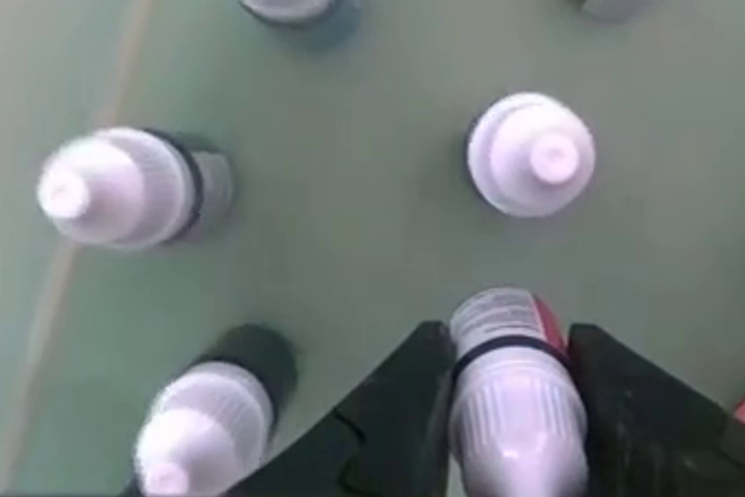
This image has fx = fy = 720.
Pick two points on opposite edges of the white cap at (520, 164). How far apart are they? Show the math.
Real size ≈ 1.7 cm
Edges: (486, 199), (572, 113)
Apparent size = √((572 − 486)² + (199 − 113)²) = 122 px
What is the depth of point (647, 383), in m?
0.08
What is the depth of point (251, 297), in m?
0.14
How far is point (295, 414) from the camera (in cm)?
13.9
